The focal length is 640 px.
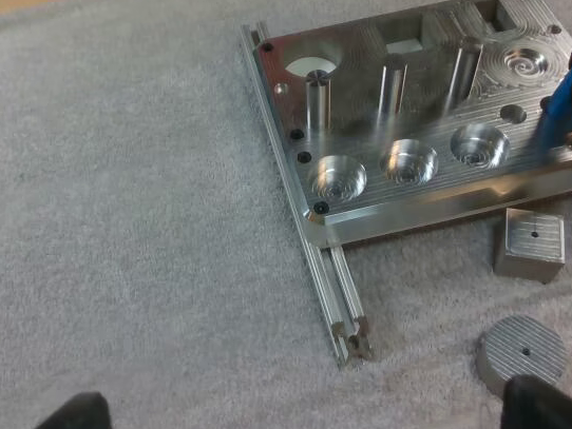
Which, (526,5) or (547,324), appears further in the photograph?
(526,5)

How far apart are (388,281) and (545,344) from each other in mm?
111

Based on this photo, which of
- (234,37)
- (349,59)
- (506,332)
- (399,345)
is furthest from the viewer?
(234,37)

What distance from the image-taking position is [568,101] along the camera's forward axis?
45.5 cm

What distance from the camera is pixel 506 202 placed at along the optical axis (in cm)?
46.6

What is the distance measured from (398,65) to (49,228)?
0.951ft

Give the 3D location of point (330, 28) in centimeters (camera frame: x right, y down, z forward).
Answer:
(3.6, -15.1, 53.0)

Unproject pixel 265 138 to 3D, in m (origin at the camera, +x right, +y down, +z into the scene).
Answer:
(-0.017, -0.064, 0.543)

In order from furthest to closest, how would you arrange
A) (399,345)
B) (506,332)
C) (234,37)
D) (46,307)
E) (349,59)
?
(234,37) > (349,59) > (46,307) > (399,345) > (506,332)

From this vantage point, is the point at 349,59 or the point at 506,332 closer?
the point at 506,332

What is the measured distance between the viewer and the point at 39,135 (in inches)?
21.91

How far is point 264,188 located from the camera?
1.688 ft

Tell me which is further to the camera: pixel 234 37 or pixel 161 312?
pixel 234 37

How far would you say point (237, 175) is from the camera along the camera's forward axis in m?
0.523

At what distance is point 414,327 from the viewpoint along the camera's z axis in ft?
1.451

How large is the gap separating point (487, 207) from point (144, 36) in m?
0.361

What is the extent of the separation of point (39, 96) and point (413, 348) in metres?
0.394

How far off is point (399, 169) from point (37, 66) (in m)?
0.361

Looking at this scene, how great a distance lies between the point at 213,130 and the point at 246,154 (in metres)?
0.040

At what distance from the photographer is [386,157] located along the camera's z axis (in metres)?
0.455

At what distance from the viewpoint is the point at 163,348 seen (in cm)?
44.2

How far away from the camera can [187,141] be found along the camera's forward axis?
1.788ft

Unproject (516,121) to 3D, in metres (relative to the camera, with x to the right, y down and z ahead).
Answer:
(0.165, -0.066, 0.467)
